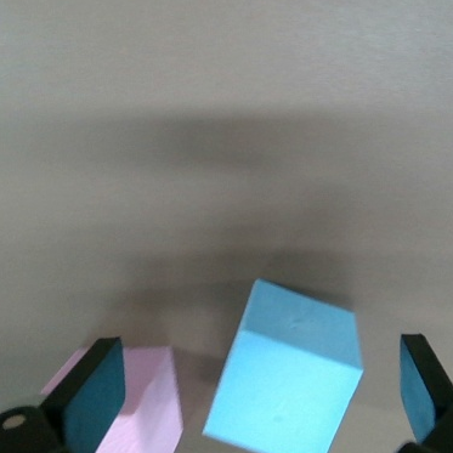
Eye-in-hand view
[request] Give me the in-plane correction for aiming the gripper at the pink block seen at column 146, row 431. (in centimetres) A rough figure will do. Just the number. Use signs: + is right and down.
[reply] (-7, 9)
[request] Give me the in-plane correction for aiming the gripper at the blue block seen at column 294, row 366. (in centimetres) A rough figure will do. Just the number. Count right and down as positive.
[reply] (1, 4)
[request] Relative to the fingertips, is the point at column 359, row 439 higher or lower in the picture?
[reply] Lower
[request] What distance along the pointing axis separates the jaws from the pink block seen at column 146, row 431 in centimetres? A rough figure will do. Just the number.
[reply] 7
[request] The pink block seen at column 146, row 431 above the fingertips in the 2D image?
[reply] No
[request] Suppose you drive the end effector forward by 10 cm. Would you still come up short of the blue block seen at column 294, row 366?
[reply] No
